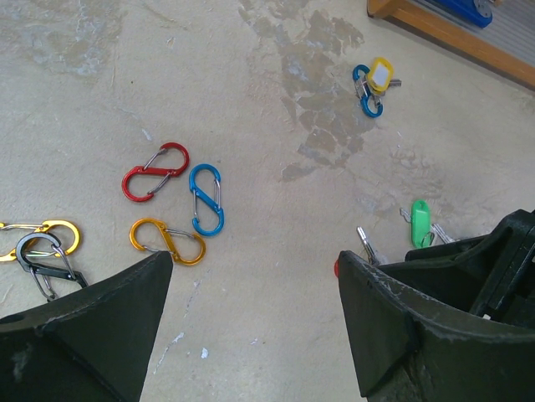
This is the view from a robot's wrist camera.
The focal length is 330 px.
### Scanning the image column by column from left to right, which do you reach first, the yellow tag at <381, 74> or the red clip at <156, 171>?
the red clip

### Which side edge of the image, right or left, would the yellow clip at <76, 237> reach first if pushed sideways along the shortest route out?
left

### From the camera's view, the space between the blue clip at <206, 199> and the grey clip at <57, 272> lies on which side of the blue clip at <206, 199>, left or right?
left

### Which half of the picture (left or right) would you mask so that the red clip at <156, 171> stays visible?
right

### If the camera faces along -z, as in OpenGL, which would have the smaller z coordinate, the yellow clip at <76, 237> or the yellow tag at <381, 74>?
the yellow tag

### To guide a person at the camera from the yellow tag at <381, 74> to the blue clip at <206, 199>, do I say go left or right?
left

